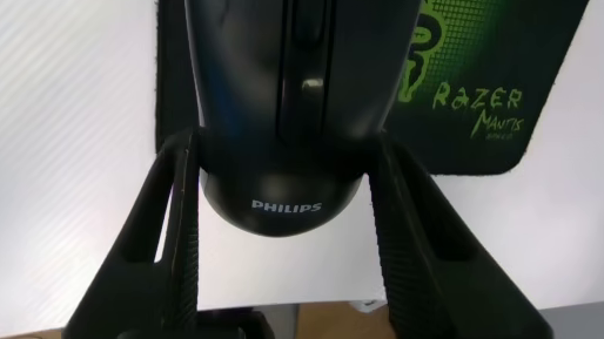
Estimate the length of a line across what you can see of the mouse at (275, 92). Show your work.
Real size: about 5.3 cm
Opposite edges: (196, 92), (395, 92)
Size in the image = 395 - 196 = 199 px
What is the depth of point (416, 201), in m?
0.096
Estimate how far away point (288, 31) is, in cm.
8.7
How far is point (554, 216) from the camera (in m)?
0.329
